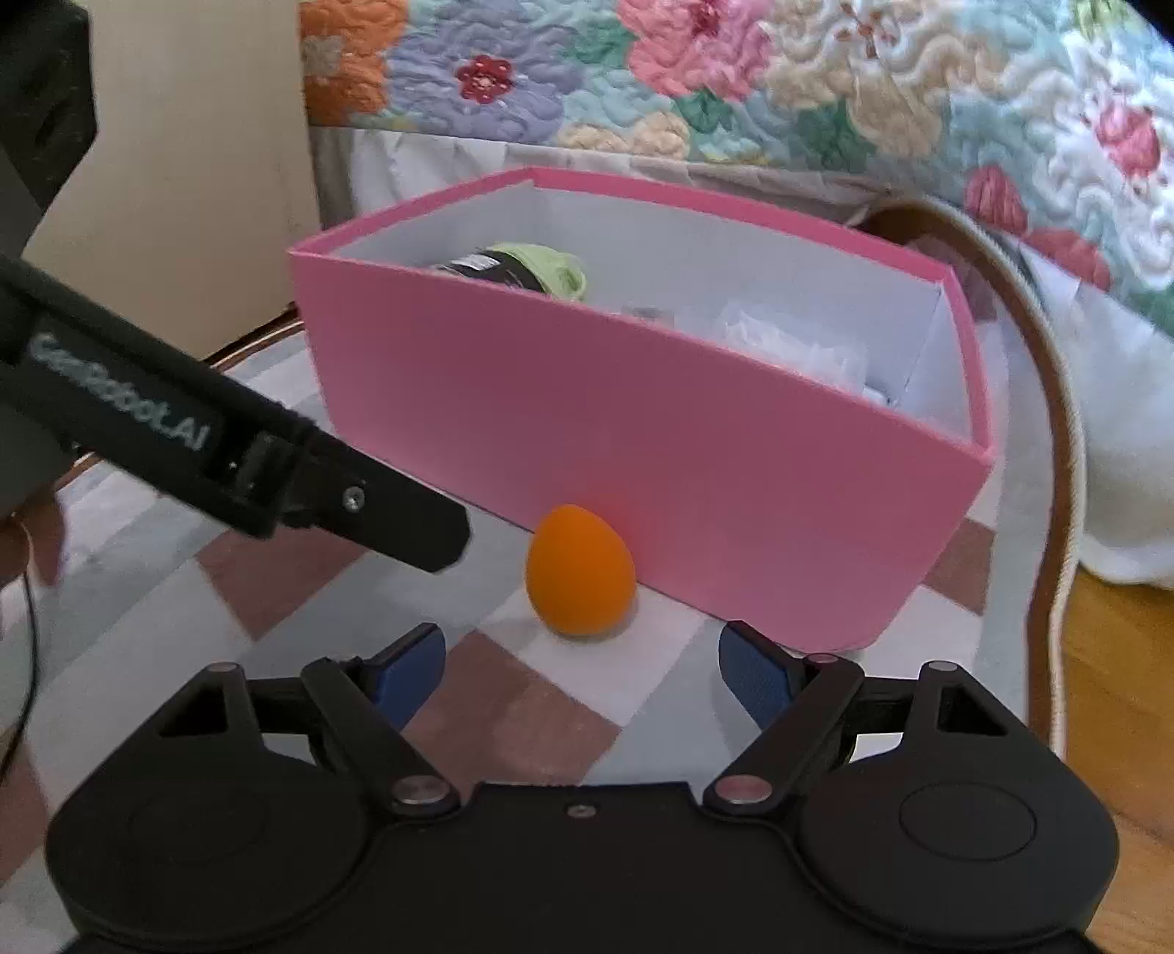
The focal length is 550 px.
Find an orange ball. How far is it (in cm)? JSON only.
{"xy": [580, 571], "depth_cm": 17.7}
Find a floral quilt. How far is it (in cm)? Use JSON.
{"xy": [870, 87], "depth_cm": 21.1}
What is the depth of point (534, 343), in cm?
16.3
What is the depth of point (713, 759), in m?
0.166
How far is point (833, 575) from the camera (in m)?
0.158
